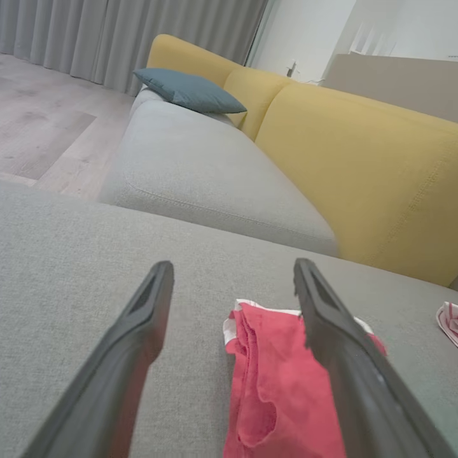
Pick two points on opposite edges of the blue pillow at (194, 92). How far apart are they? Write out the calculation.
Real size ≈ 65.6 cm
Opposite edges: (134, 71), (246, 110)
Apparent size = √((246 − 134)² + (110 − 71)²) = 119 px
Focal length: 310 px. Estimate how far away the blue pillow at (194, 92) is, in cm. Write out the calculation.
Distance from the camera = focal length × real size / apparent size = 310 × 65.6 / 119 = 170.9 cm
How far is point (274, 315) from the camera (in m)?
0.27
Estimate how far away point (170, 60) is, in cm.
255.4
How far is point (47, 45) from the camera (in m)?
2.99
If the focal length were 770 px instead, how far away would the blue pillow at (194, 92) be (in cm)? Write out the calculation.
Distance from the camera = focal length × real size / apparent size = 770 × 65.6 / 119 = 424.5 cm
